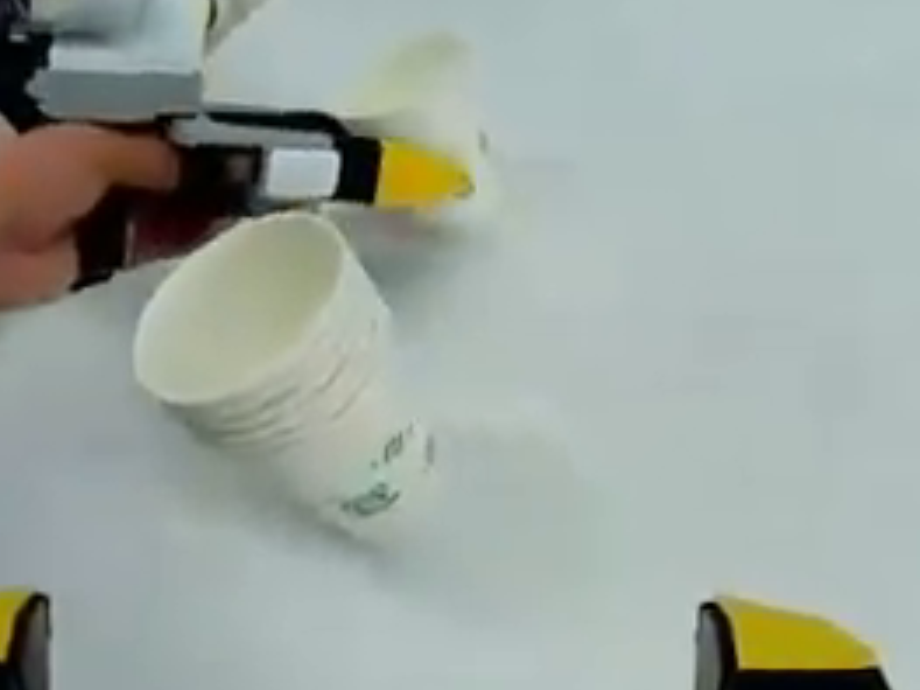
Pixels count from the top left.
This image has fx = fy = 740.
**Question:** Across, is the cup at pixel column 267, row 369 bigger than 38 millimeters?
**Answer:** yep

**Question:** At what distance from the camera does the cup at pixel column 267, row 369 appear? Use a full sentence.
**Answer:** The estimated depth of the cup at pixel column 267, row 369 from the camera is 19.3 centimeters.

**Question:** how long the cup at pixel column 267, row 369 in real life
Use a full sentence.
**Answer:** In real life, the cup at pixel column 267, row 369 is about 11.2 centimeters long.

